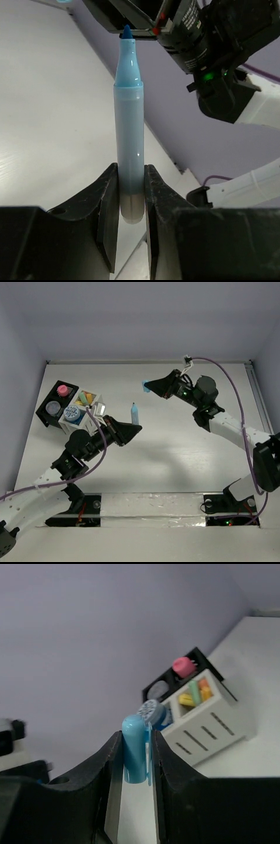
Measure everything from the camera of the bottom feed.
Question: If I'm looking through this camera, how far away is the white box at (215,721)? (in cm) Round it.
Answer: 42

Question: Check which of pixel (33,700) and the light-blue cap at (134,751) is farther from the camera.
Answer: pixel (33,700)

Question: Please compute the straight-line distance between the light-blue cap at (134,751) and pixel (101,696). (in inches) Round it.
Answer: 25

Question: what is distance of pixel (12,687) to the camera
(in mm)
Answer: 642

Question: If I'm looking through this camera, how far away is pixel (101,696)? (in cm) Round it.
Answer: 72

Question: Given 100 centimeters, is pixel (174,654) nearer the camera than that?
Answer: yes

